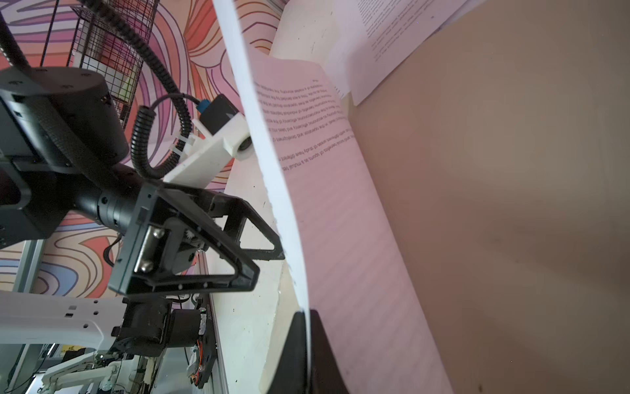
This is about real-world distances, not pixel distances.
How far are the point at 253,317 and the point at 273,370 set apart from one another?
8.1cm

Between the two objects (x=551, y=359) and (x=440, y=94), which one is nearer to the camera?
(x=551, y=359)

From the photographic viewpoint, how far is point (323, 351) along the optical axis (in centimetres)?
6.9

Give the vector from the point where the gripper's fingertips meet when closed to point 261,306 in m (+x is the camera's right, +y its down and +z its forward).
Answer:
(-0.055, 0.085, 0.196)

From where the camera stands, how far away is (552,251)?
0.092 m

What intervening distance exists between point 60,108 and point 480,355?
0.282m

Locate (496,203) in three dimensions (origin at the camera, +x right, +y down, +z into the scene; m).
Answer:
(0.097, 0.003, 0.112)

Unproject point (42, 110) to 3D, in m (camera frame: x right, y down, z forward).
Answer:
(-0.171, -0.053, 0.144)

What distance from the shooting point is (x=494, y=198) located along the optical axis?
113mm

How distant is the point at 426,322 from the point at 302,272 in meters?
0.084

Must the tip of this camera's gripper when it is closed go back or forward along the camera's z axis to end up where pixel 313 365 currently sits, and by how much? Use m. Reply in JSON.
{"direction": "back", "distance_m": 0.030}

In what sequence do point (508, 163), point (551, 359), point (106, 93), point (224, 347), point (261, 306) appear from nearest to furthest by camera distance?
point (551, 359) → point (508, 163) → point (106, 93) → point (261, 306) → point (224, 347)

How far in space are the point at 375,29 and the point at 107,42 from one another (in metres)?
0.587

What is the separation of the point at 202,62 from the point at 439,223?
0.707 metres

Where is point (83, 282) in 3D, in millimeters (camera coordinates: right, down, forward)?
(-598, 218, 599)

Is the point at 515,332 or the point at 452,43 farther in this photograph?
the point at 452,43

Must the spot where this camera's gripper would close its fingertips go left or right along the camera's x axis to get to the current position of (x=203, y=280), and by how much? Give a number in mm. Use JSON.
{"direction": "left", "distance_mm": 65}

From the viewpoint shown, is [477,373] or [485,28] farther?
[485,28]

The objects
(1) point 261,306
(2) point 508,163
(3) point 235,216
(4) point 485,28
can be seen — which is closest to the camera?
(2) point 508,163

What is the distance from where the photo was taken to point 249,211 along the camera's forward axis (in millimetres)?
253

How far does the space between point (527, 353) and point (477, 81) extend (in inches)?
5.29

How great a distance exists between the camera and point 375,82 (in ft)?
0.698

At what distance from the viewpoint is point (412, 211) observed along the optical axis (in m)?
0.148

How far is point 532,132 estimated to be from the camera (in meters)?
0.107

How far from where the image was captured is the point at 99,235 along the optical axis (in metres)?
0.592

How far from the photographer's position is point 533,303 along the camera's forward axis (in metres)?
0.093

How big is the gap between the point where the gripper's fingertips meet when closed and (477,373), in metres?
0.086
